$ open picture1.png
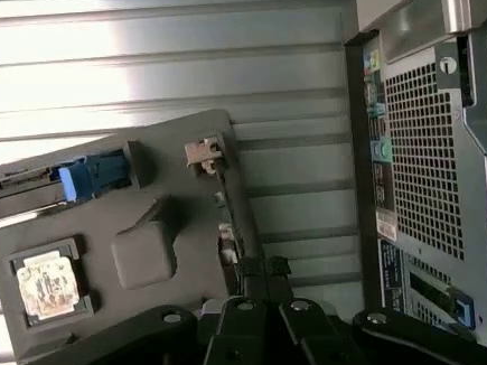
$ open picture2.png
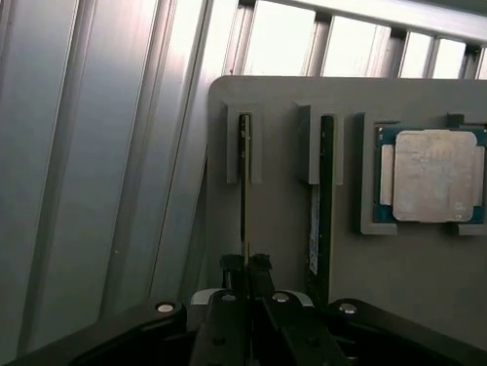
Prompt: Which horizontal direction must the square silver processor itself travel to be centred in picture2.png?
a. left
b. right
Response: a

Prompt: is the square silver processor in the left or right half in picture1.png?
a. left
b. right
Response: a

